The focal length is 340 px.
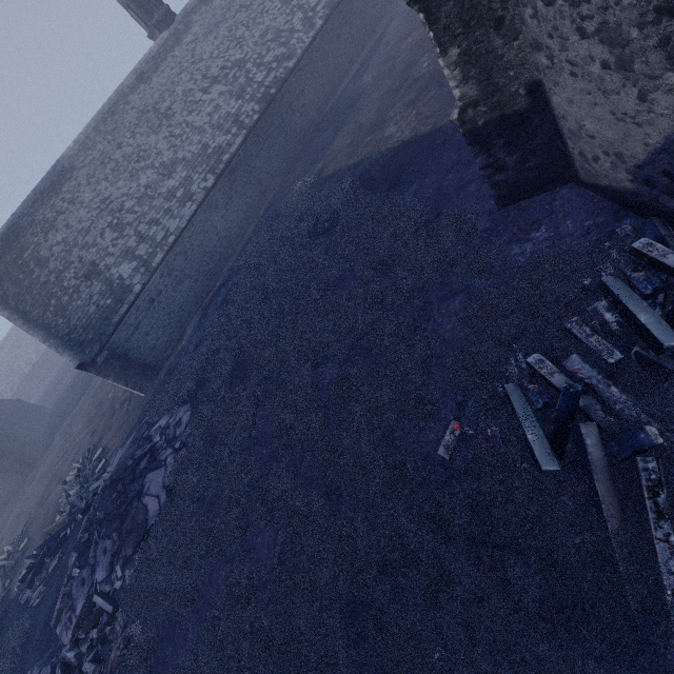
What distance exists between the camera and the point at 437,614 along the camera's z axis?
13.4 feet

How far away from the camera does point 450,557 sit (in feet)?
14.1

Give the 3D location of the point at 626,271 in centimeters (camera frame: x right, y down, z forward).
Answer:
(385, -88, 449)

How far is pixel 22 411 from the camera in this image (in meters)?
34.9

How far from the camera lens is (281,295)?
1115 cm

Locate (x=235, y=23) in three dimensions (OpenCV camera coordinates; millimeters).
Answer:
(-6422, -19799, 21297)

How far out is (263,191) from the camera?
65.4 ft

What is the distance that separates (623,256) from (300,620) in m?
7.18

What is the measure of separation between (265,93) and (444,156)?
15093 millimetres

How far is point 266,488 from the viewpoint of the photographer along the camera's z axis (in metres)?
7.26

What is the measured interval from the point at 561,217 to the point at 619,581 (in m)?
5.42

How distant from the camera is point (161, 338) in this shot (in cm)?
1773

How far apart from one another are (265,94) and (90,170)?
10.8 m

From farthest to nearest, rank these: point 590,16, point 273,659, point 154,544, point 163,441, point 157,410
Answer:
point 157,410, point 163,441, point 154,544, point 273,659, point 590,16

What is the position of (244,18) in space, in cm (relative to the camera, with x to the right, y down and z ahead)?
(-583, -2016, 2133)

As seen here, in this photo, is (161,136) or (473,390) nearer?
(473,390)

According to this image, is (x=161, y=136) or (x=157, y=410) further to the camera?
(x=161, y=136)

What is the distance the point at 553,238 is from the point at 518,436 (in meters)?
3.70

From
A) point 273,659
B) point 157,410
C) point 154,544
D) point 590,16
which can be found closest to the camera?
point 590,16

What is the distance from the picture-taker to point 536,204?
652 centimetres

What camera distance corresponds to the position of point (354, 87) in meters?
19.5

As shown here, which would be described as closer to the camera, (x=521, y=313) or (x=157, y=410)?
(x=521, y=313)

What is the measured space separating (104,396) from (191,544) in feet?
65.5
